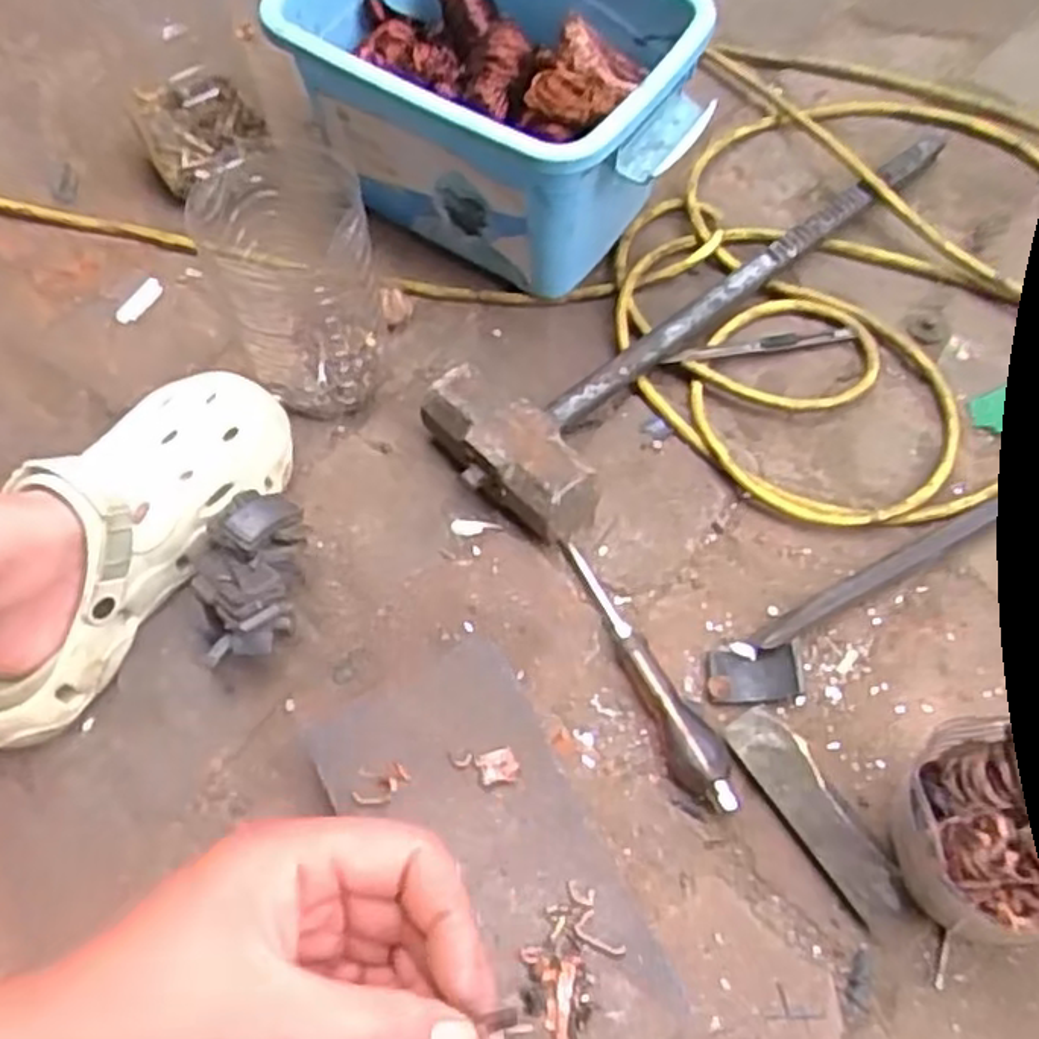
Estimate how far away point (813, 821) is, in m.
0.55
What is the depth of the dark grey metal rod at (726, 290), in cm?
71.7
